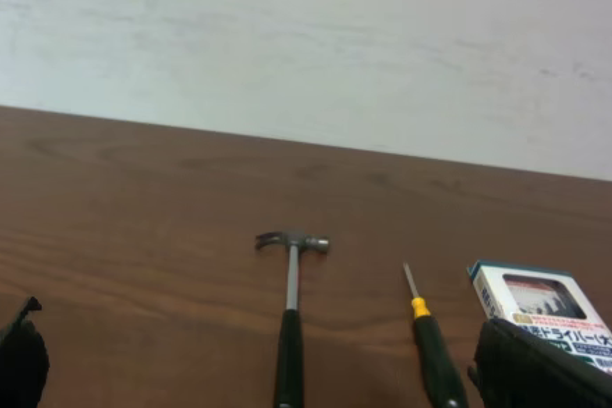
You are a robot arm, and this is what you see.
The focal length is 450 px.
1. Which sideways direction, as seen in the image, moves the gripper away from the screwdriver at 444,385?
Left.
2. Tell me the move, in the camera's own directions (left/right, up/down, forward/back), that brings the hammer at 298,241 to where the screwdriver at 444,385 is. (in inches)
3.1 inches to the right / 3.0 inches down / 5.1 inches back.
